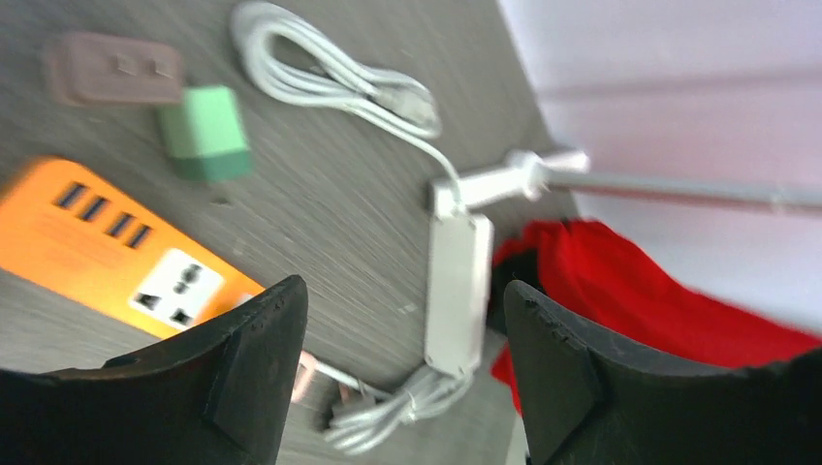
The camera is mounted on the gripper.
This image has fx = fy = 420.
Which border of the image, left or right, is nearer to the green cube adapter? Format: JSON
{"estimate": "left"}
Would nudging the green cube adapter a little to the right in the camera's view make the gap between the green cube adapter and the gripper larger or smaller? Format: JSON
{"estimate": "smaller"}
Which side of centre would the brown plug appear on in a copy of this photo wrongly mirrored left-to-right once, left or right? Format: JSON
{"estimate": "right"}
One statement says the brown plug is right of the image centre; another says it is left. Which should be rejected, the first or the second? Format: JSON
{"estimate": "the first"}
